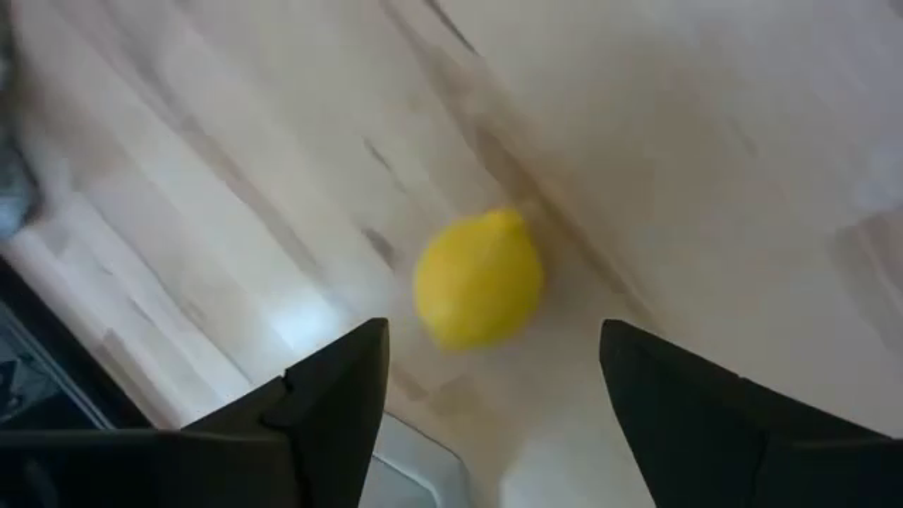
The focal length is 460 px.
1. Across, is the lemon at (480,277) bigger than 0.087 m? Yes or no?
No
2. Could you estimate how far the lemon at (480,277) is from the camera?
Around 6.1 in.
